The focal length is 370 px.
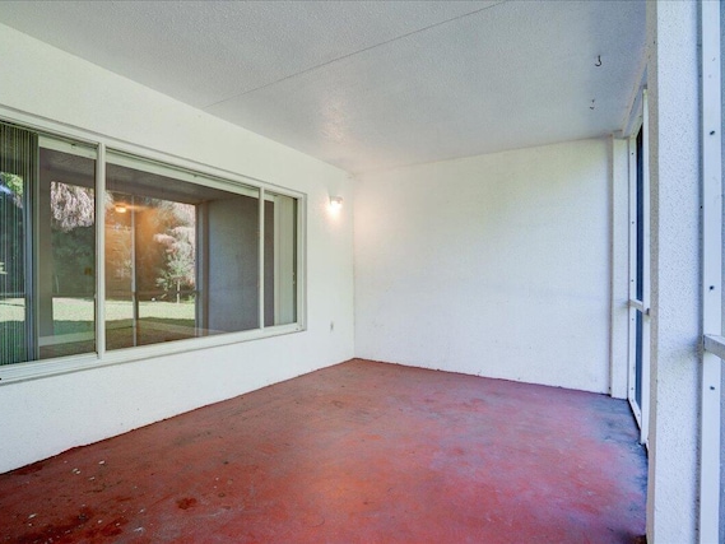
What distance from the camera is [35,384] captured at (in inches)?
96.6

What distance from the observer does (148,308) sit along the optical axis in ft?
11.1

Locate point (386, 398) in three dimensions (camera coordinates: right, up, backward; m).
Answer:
(0.25, -1.33, -3.91)

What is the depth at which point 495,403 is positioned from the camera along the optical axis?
12.4ft

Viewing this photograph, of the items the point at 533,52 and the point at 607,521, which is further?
the point at 533,52

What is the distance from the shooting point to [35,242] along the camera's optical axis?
2.59 meters

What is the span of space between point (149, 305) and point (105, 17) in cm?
224

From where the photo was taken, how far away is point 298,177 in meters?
4.75

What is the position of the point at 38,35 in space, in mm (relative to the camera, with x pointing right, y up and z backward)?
(-2140, 1565, -2416)

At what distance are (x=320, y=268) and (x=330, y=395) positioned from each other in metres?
1.81

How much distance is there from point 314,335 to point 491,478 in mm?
3028

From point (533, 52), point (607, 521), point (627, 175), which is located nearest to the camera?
point (607, 521)

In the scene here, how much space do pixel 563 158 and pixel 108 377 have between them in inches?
197

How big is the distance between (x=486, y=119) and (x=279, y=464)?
3.55 metres

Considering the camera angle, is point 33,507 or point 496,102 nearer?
point 33,507

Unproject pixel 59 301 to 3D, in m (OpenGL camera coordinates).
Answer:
(-2.24, -0.22, -2.70)

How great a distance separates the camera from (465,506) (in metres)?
2.08

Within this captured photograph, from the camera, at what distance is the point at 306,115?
11.9 ft

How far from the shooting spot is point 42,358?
8.50ft

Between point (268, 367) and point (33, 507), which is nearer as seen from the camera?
point (33, 507)

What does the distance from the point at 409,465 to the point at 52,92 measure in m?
3.56

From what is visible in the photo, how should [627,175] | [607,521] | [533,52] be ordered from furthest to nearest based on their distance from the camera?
[627,175] → [533,52] → [607,521]

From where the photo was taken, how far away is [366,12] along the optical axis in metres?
2.20
